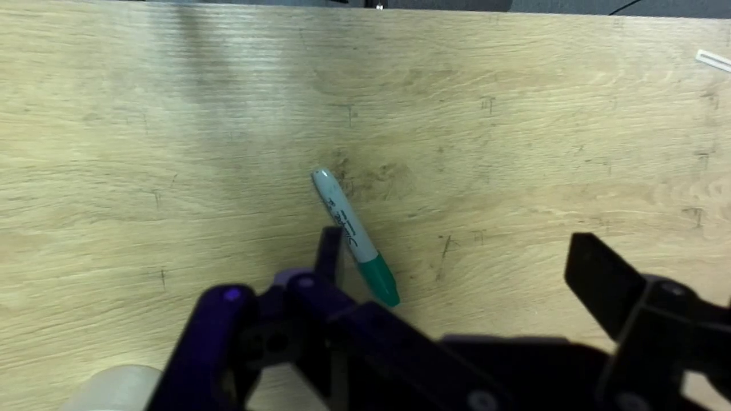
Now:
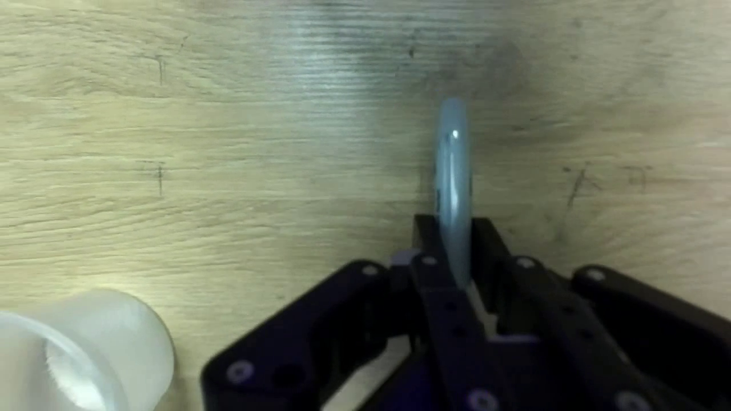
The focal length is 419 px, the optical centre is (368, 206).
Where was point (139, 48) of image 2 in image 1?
[137, 185]
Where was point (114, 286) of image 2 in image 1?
[129, 361]
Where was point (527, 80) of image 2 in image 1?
[414, 186]
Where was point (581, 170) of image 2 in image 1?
[448, 236]
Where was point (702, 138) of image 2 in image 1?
[510, 210]
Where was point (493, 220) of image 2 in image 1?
[400, 272]
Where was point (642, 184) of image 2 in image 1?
[481, 239]
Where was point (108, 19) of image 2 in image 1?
[108, 166]
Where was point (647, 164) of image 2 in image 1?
[483, 227]
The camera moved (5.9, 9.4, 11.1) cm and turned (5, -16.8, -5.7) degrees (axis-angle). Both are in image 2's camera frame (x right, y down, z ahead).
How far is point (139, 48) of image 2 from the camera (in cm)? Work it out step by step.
Match in image 1: (137, 185)
Lens distortion: small
Corrected for the turn = (137, 185) rotated by (-5, 16.8, 5.7) degrees = (280, 207)
Parallax in y = 207 - 48 = 159 px
Pixels from centre = 207 - 206 = 1 px
Depth = (focal length * move down - pixels from centre * move ahead) / parallax = (419 * 9.4 - 1 * 11.1) / 159 = (3938.6 - 11.1) / 159 = 3927.5 / 159 = 24.7 cm
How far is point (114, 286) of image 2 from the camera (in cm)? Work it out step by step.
Match in image 1: (129, 361)
Lens distortion: small
Corrected for the turn = (129, 361) rotated by (-5, 16.8, 5.7) degrees = (253, 366)
Parallax in x = 253 - 114 = 139 px
Pixels from centre = 253 - 368 = -115 px
Depth = (focal length * move right - pixels from centre * move ahead) / parallax = (419 * 5.9 - (-115) * 11.1) / 139 = (2472.1 - (-1276.5)) / 139 = 3748.6 / 139 = 27.0 cm
